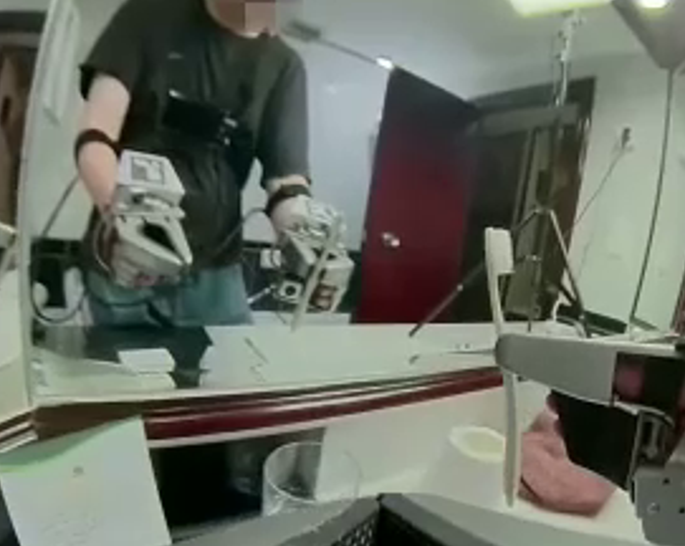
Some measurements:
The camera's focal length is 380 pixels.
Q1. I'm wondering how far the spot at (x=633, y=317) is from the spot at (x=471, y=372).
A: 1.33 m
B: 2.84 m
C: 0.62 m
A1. A

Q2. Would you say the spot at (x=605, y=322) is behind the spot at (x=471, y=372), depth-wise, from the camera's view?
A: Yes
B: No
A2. A

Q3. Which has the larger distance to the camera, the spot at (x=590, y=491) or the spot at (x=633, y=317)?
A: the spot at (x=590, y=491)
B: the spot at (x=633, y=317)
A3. B

